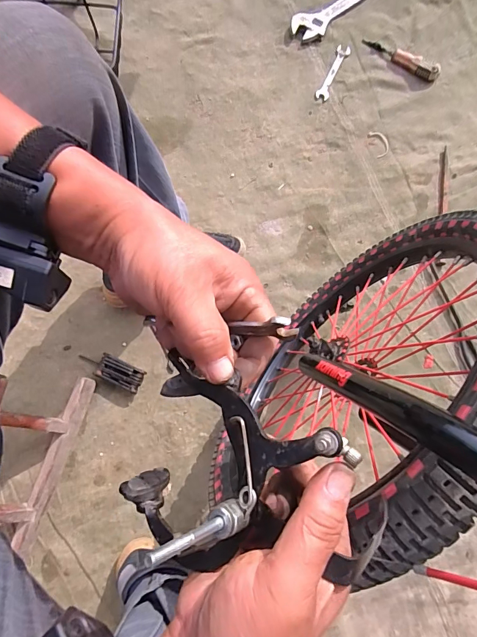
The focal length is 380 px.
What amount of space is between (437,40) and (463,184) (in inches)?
13.45

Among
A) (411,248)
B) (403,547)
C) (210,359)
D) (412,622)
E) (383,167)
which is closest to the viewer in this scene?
(210,359)

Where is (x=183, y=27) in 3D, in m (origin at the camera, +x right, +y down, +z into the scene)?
(-0.120, -0.640, 0.849)

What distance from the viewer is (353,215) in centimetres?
78.9

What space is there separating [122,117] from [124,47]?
58.8 cm

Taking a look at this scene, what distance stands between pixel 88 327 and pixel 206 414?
27.9 cm

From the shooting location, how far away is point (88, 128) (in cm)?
31.5

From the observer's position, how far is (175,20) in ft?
2.811

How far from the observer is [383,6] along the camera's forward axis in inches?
33.15

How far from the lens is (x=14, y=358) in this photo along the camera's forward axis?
718mm

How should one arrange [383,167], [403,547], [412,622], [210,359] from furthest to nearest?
[383,167]
[412,622]
[403,547]
[210,359]

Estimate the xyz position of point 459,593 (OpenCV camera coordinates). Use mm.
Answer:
(388, 483, 666)

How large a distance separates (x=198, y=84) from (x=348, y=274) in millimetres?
541

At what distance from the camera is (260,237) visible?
777 mm

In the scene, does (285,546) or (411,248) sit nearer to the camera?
(285,546)

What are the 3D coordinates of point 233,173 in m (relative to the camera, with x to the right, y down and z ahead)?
(-0.010, -0.301, 0.799)

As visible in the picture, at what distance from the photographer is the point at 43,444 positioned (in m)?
0.698

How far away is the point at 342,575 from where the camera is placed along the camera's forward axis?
186 millimetres

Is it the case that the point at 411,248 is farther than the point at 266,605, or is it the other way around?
the point at 411,248

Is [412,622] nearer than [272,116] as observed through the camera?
Yes

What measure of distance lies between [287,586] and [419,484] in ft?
0.468

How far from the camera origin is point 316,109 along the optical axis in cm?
81.9

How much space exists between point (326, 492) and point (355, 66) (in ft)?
3.039
